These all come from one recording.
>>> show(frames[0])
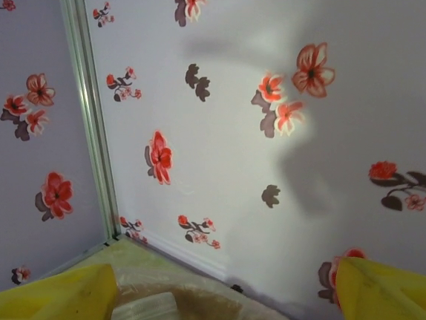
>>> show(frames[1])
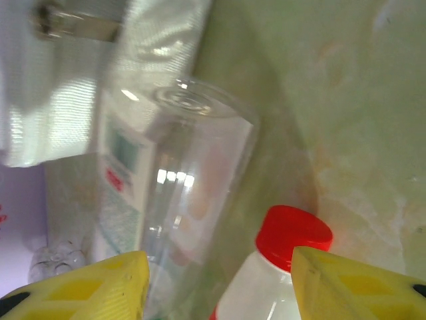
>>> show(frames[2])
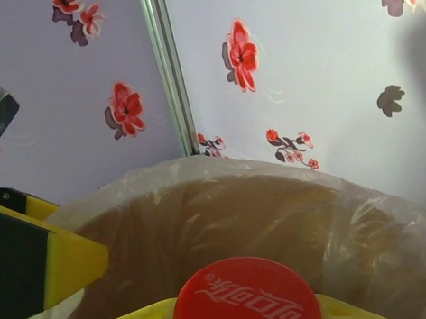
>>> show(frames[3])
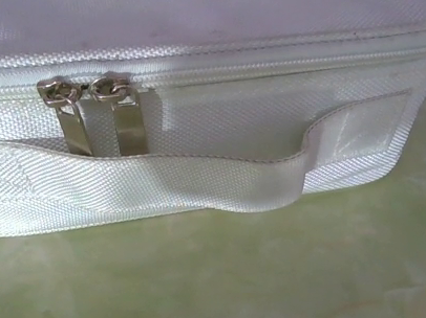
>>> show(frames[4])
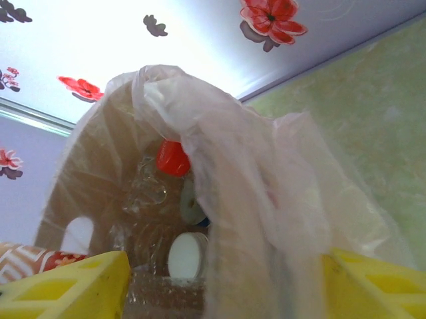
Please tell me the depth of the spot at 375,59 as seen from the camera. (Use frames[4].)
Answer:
Roughly 0.350 metres.
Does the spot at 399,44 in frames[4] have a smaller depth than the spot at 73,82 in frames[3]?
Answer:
No.
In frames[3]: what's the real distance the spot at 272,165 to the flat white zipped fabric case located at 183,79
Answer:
Roughly 0.046 metres.
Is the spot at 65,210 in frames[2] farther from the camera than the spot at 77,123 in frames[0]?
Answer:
No.
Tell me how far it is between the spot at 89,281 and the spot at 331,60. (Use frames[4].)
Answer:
Roughly 0.444 metres.
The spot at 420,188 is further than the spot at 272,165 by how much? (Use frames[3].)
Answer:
Roughly 0.062 metres.
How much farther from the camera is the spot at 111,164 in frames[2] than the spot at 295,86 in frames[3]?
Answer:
0.610 metres.
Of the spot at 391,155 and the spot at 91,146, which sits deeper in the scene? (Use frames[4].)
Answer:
The spot at 391,155.
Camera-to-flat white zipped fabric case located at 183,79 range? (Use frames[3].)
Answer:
Roughly 0.144 metres.
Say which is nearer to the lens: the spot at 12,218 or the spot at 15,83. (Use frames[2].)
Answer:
The spot at 12,218.
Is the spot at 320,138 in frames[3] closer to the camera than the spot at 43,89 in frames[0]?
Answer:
Yes.
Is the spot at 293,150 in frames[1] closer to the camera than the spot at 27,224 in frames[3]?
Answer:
Yes.
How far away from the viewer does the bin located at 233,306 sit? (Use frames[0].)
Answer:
Roughly 0.183 metres.
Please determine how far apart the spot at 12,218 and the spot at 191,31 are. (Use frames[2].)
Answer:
Roughly 0.582 metres.
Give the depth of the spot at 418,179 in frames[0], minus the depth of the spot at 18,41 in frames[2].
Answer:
-0.255 metres.
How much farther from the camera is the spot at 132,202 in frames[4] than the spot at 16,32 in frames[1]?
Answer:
0.152 metres.
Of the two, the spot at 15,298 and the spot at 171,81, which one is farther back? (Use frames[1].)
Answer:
The spot at 171,81.
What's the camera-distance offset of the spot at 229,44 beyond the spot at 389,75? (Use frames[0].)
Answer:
Roughly 0.119 metres.
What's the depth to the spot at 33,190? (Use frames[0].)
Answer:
Roughly 0.647 metres.
